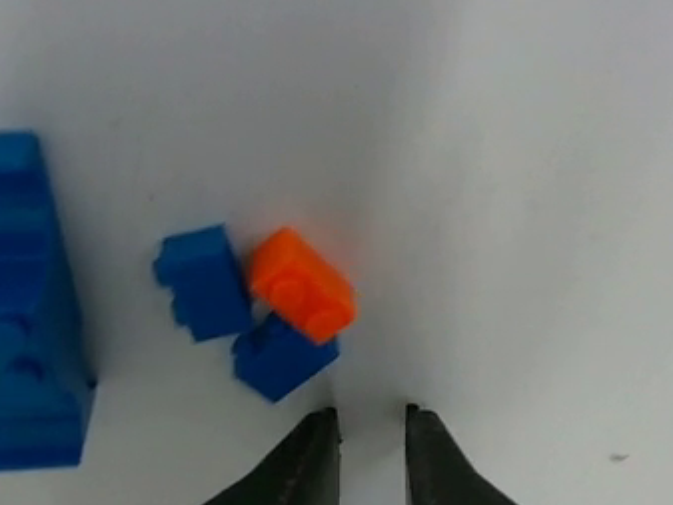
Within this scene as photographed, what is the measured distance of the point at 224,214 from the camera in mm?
120

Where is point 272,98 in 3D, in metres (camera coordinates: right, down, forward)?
(-0.008, -0.021, 0.111)

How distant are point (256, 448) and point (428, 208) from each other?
5.9cm

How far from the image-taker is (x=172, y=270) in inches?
4.64

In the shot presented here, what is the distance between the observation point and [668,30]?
0.109 m

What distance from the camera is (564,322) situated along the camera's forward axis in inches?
5.37

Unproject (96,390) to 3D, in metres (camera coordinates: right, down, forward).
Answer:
(-0.041, 0.024, 0.137)

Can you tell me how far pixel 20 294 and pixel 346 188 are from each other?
4.8cm

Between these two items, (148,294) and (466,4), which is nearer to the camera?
(466,4)

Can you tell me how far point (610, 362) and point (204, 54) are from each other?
9.0 centimetres

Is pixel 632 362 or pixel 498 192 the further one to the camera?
pixel 632 362

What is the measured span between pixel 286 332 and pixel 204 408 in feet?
0.090

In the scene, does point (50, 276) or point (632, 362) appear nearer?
point (50, 276)

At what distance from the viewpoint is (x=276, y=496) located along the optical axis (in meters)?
0.098

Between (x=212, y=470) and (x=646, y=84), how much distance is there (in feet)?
0.338

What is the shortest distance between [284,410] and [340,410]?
0.010 metres

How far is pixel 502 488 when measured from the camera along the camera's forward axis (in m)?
0.161

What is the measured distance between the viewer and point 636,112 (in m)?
0.115

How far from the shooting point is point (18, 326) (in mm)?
107

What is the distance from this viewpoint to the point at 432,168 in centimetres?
11.8

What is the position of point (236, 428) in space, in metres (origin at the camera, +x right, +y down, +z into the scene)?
(-0.018, 0.033, 0.145)
